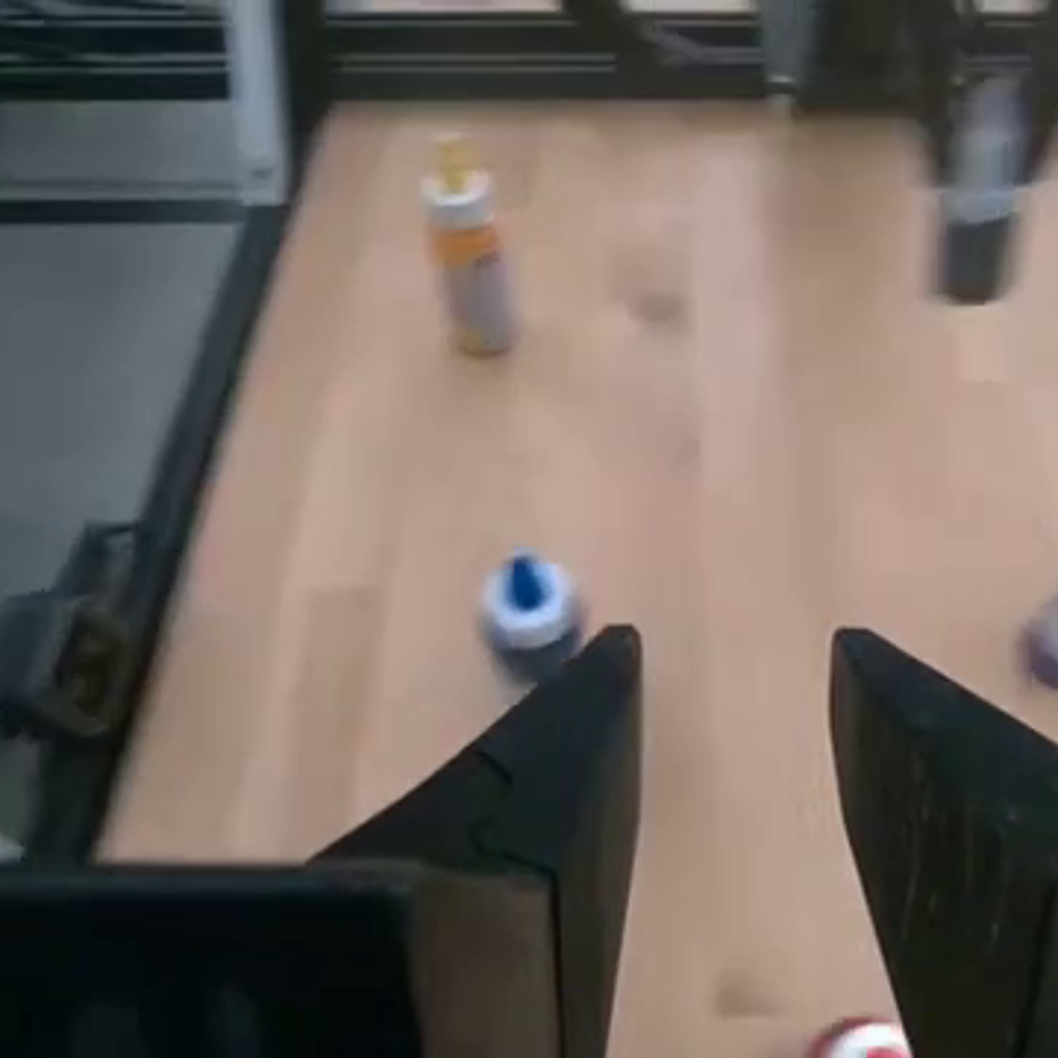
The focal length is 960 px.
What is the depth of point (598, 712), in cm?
8.1
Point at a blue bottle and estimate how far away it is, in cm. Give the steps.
Position in the image: (527, 603)
Edges: (493, 649), (568, 583)
Apparent size = sqrt((568 - 493)^2 + (649 - 583)^2) = 100 px
Real size: about 3.5 cm
Distance from the camera = focal length * real size / apparent size = 960 * 3.5 / 100 = 33.6 cm
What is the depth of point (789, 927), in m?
0.352
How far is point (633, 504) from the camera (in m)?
0.457
